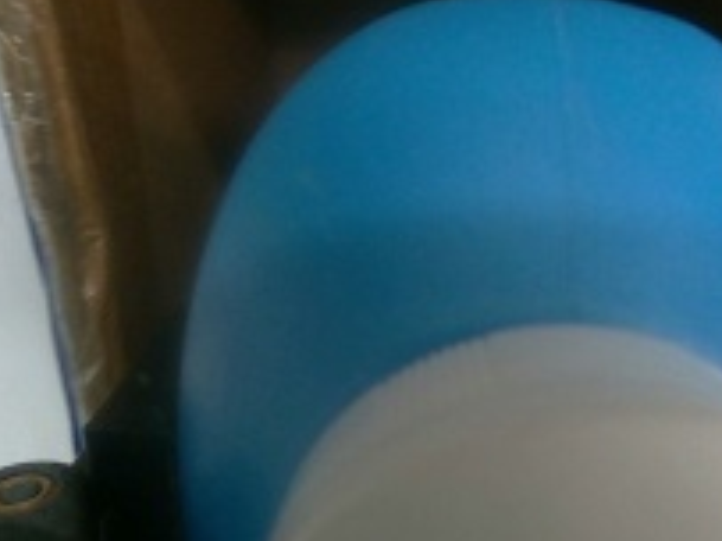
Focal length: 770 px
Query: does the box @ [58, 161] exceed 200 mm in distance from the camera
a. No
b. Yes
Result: a. No
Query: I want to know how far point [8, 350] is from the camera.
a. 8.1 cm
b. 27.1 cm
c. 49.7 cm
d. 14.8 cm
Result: b. 27.1 cm
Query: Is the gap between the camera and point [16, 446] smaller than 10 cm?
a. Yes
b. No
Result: b. No
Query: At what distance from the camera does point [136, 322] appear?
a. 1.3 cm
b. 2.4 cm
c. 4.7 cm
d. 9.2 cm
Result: d. 9.2 cm
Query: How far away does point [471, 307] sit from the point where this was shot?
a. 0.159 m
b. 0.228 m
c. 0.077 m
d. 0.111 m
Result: c. 0.077 m
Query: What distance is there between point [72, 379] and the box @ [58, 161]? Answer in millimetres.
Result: 23 mm
